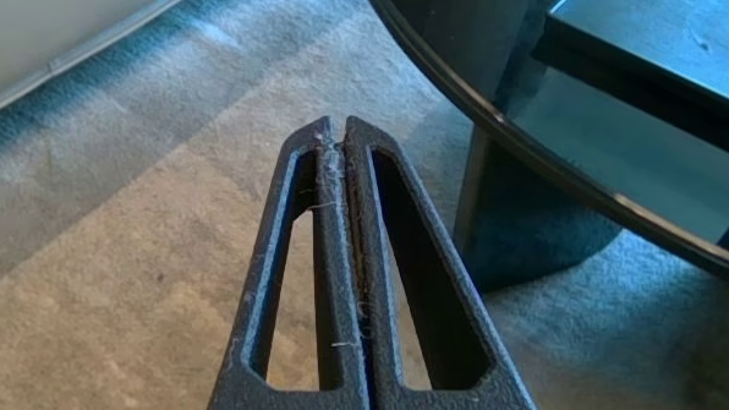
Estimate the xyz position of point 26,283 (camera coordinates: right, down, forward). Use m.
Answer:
(-0.403, 0.094, 0.920)

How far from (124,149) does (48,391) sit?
0.38m

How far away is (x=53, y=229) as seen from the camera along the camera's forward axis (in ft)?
3.22

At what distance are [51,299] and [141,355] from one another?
133 mm

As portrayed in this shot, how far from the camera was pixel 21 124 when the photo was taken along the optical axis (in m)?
1.10

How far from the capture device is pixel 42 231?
3.202 feet

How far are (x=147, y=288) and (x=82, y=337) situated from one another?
0.323ft

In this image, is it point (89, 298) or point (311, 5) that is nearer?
point (89, 298)

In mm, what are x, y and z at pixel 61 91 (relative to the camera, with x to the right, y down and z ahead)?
(-453, -168, 1156)

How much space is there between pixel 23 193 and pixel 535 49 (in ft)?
2.27

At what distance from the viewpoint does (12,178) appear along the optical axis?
1.03m

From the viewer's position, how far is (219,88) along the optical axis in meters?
1.21

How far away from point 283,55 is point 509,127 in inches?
30.44

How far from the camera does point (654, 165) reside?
1.864 ft

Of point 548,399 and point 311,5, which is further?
point 311,5

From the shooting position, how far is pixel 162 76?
1213 mm

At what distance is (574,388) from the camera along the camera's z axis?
0.96 metres

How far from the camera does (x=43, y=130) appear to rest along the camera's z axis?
1.10 metres

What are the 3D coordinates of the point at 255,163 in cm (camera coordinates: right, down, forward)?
(-15.6, -5.6, 111.3)
